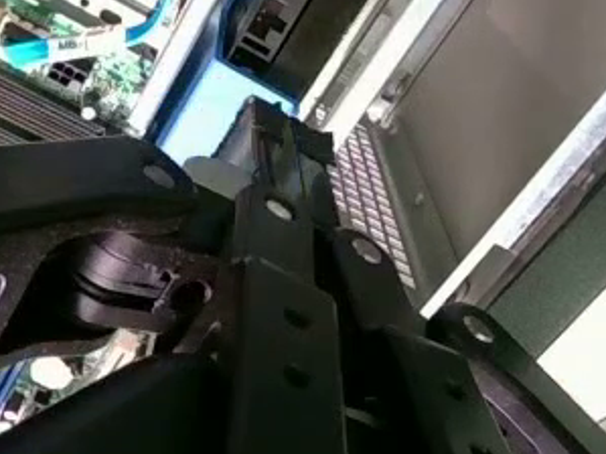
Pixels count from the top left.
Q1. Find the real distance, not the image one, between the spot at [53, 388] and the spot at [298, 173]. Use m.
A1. 0.28 metres

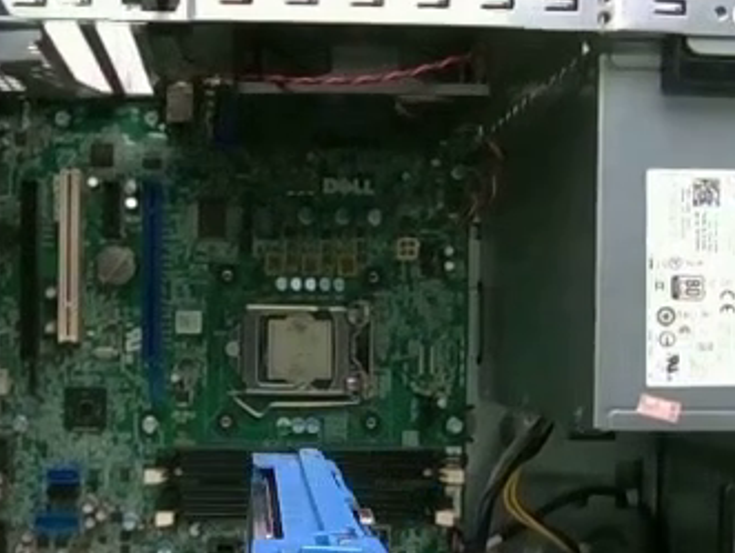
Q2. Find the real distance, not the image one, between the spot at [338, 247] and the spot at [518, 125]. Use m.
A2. 0.10 metres

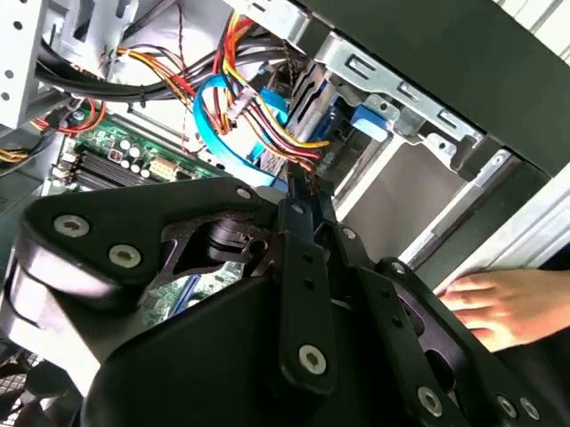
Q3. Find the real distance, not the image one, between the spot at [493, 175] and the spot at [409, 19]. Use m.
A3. 0.08 metres

